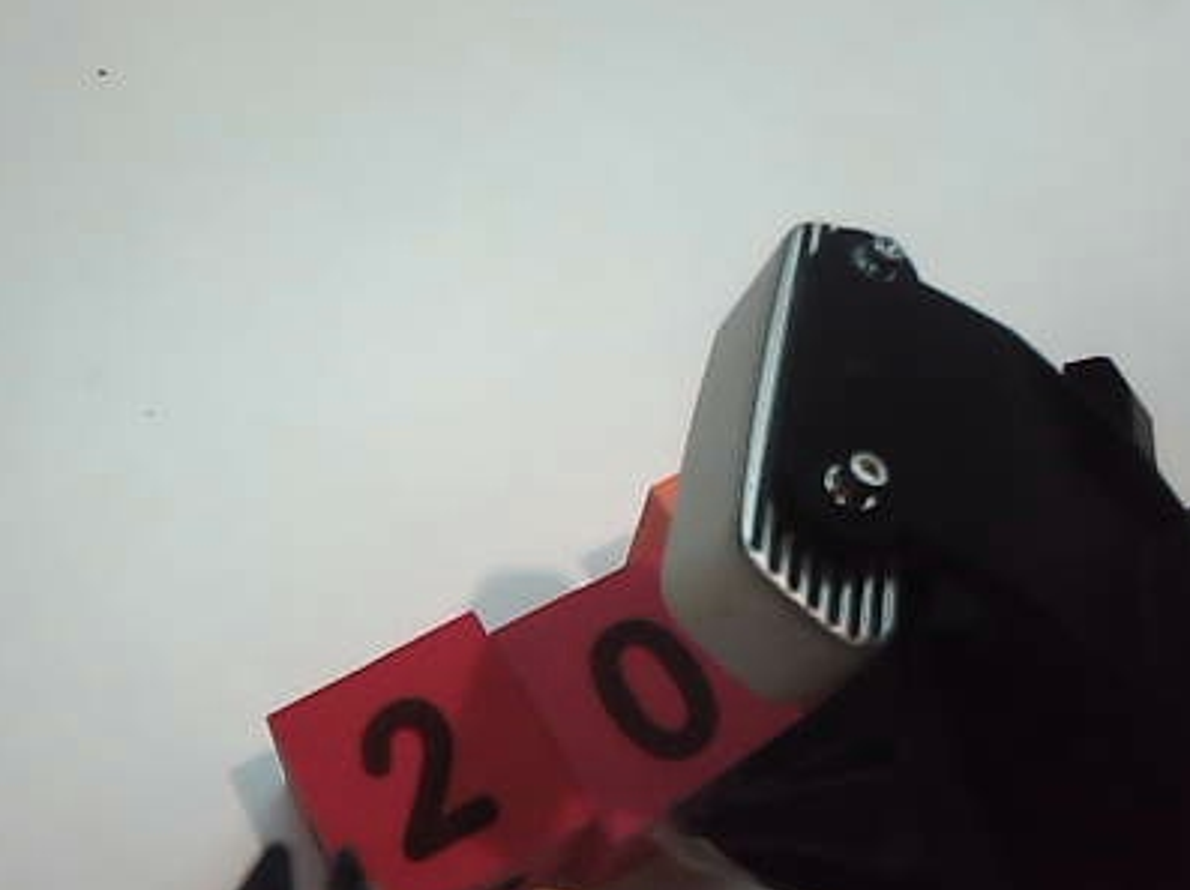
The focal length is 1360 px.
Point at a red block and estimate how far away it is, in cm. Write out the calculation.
Position in the image: (424, 759)
Edge pixels: (326, 845), (537, 720)
Apparent size = √((537 - 326)² + (845 - 720)²) = 245 px
Real size ≈ 5.0 cm
Depth = focal length × real size / apparent size = 1360 × 5.0 / 245 = 27.8 cm
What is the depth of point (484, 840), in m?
0.274
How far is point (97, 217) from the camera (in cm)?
41.9
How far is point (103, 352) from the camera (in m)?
0.392
